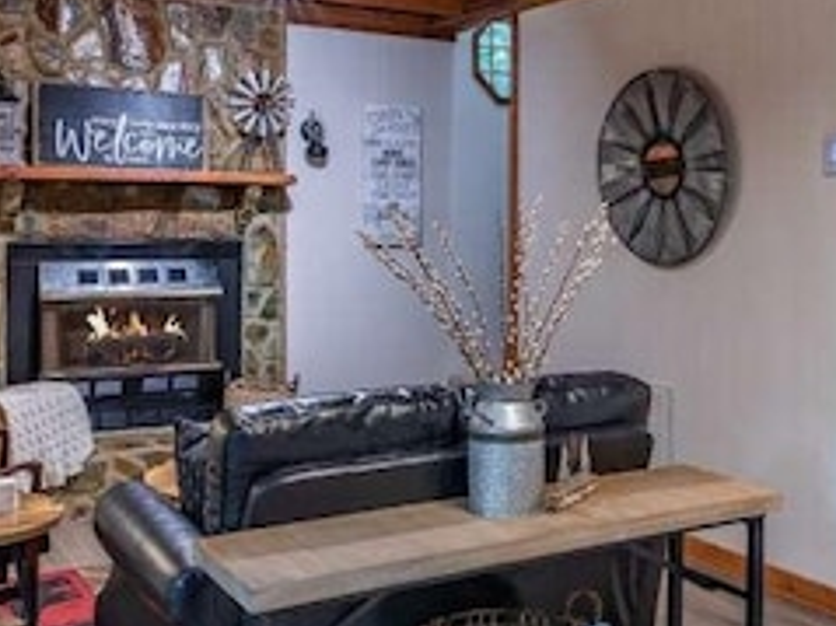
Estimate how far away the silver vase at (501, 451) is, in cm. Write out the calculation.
Edges: (504, 383), (507, 518)
Physical size ≈ 29.5 cm
Apparent size = √((507 - 504)² + (518 - 383)²) = 135 px
Focal length ≈ 1160 px
Distance from the camera = focal length · physical size / apparent size = 1160 · 29.5 / 135 = 253.5 cm
